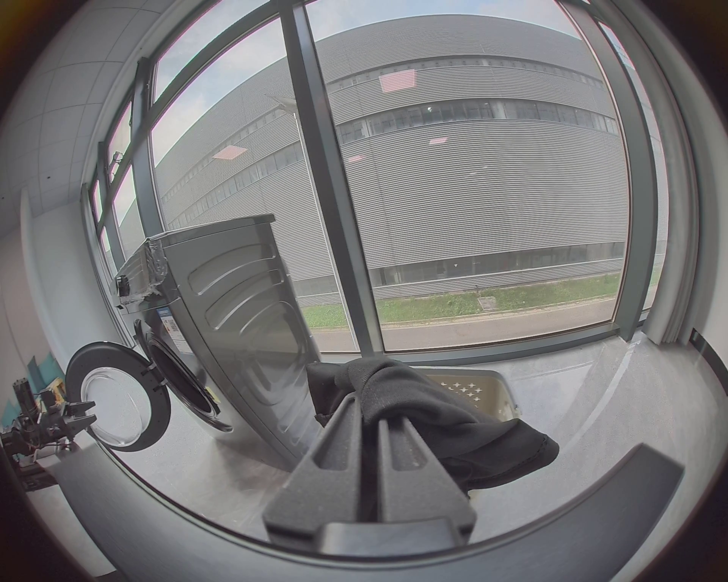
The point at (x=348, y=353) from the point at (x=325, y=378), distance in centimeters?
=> about 103.2 centimeters
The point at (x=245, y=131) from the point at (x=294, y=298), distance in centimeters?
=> about 88.3 centimeters
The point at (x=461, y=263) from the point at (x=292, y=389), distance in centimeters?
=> about 78.5 centimeters
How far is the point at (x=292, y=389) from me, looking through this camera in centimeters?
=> about 56.1 centimeters
